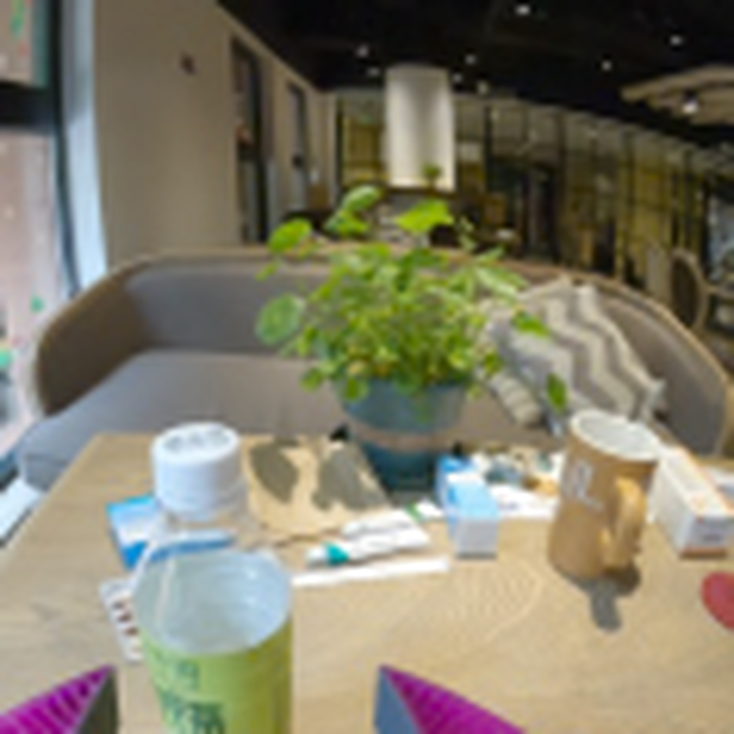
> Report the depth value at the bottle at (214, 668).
16.8 cm
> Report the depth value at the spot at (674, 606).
40.2 cm
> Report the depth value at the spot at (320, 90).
565.1 cm
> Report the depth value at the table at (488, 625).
37.8 cm
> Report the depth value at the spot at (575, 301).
146.2 cm
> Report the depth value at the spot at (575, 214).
591.7 cm
